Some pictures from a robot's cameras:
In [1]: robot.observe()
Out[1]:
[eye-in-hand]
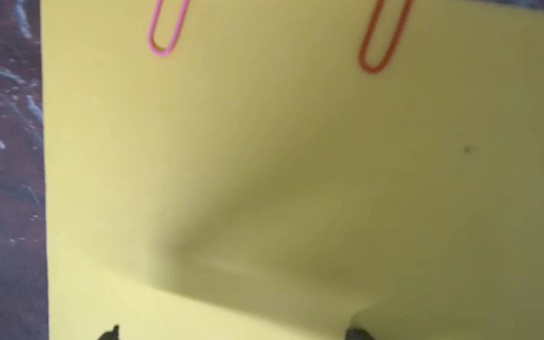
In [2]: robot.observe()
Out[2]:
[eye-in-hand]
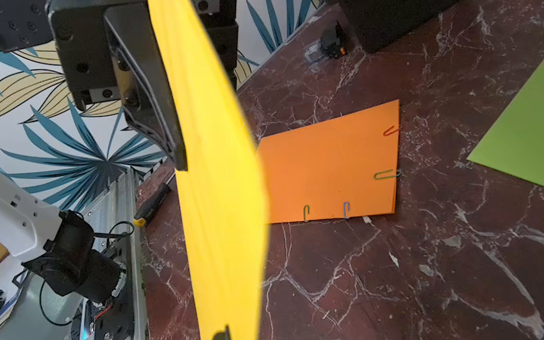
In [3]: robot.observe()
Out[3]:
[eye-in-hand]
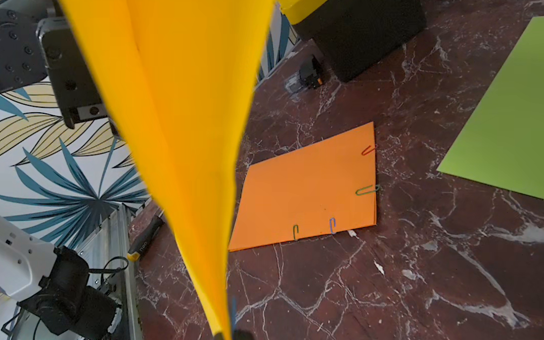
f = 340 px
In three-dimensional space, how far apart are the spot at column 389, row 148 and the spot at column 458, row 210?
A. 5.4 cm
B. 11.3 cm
B
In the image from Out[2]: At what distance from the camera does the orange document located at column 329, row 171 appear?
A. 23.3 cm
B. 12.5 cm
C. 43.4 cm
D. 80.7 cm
C
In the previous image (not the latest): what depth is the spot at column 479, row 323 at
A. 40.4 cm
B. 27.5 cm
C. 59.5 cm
B
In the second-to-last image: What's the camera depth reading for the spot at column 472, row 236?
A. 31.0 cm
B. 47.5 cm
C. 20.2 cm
A
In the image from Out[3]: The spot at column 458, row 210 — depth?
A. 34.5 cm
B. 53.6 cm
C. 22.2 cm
A
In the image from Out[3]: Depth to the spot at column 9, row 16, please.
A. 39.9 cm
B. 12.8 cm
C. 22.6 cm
C
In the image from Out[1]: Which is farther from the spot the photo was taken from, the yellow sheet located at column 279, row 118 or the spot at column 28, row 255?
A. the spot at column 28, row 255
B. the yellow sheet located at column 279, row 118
A
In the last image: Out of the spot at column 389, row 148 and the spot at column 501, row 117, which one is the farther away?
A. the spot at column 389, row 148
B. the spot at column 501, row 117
A
